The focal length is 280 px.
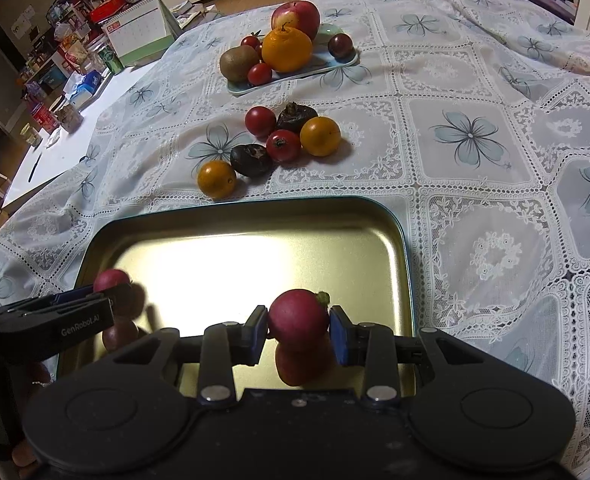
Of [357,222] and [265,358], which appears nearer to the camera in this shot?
[265,358]

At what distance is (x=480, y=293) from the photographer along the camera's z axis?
179 mm

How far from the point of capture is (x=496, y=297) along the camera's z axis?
16.5 centimetres

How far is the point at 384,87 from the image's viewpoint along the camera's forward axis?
286 mm

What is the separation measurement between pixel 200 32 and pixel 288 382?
2.637ft

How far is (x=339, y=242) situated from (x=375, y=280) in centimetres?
4.3

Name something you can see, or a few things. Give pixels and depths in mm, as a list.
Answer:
- pale plate [342,62]: 338 mm
- gold metal tray [255,221]: 246 mm
- red fruit [297,317]: 127 mm

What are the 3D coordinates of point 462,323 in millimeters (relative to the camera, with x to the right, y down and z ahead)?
(123, 61, 175)

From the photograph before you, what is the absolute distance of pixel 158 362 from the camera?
0.066m

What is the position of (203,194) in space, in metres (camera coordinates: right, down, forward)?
(-0.096, -0.048, 0.282)

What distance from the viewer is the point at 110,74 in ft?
2.786

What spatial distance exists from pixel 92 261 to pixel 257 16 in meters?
0.613

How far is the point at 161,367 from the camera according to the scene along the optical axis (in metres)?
0.064

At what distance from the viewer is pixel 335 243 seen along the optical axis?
22.8cm

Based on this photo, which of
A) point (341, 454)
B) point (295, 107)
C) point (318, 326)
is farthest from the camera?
point (295, 107)

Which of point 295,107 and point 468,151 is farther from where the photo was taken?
point 295,107

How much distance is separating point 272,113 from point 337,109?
72 mm

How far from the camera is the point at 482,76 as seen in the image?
10.47 inches
